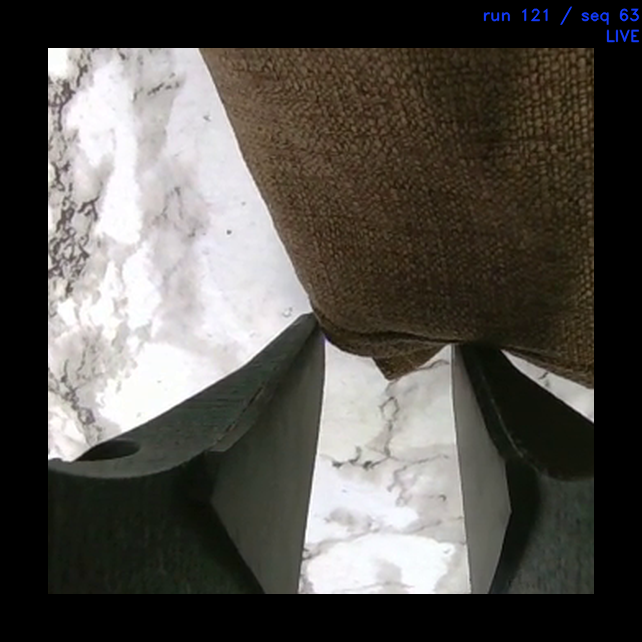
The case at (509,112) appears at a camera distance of 8.5 cm.
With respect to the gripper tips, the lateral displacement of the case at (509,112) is 1.9 cm to the right.
